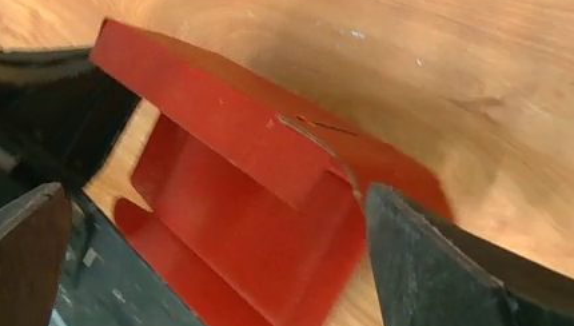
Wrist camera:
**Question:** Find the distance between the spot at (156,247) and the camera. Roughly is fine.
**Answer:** 33 centimeters from the camera.

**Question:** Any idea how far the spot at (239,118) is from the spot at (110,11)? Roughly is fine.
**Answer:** Roughly 29 centimeters in a straight line.

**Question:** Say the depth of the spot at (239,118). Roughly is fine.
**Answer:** About 21 centimeters from the camera.

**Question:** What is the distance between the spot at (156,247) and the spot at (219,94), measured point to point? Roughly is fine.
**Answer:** Best guess: 14 centimeters.

